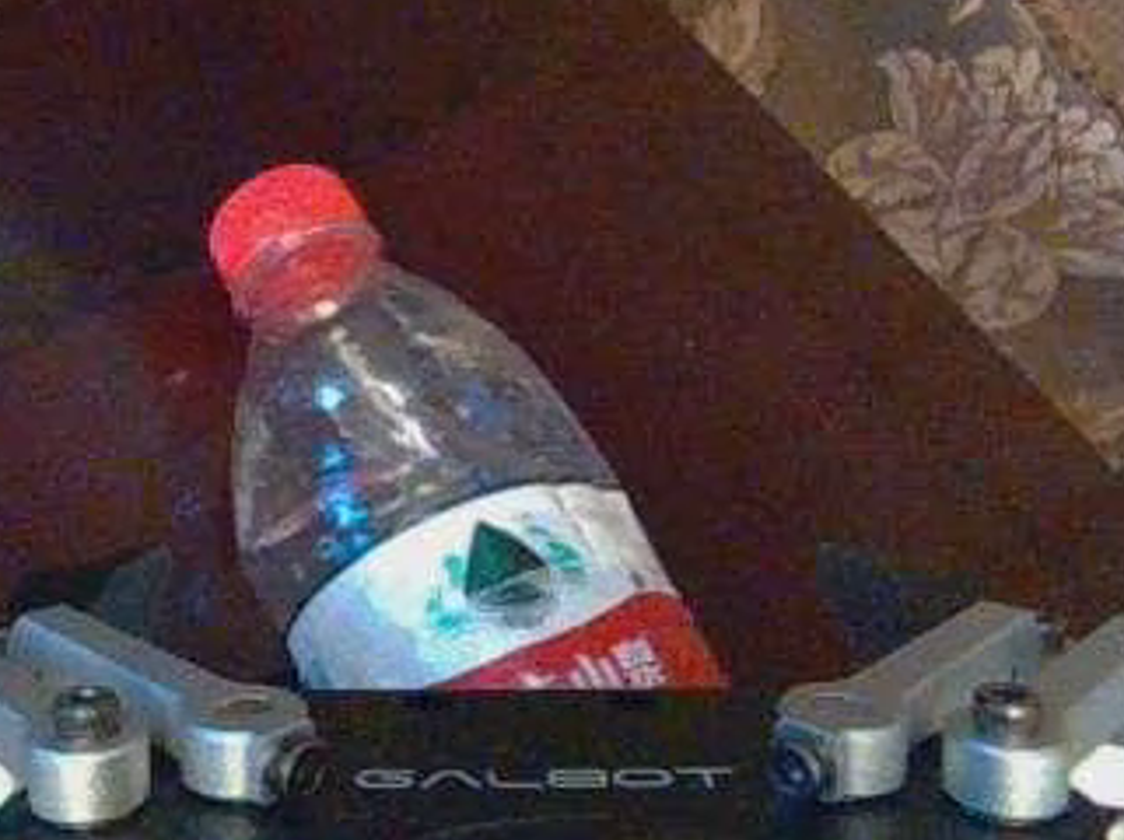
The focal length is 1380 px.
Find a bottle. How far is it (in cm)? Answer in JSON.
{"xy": [442, 533], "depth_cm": 22.1}
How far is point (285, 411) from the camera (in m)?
0.252
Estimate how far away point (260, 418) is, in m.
0.256
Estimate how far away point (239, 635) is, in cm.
25.4
